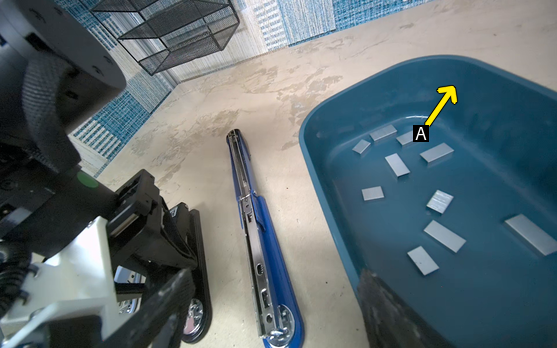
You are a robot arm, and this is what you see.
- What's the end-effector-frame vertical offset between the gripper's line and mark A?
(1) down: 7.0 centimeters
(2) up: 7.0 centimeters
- (2) up: 7.0 centimeters
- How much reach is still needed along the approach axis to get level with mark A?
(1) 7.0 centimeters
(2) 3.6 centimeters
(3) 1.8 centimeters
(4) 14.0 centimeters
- (4) 14.0 centimeters
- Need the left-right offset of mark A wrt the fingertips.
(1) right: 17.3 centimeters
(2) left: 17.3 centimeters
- (1) right: 17.3 centimeters
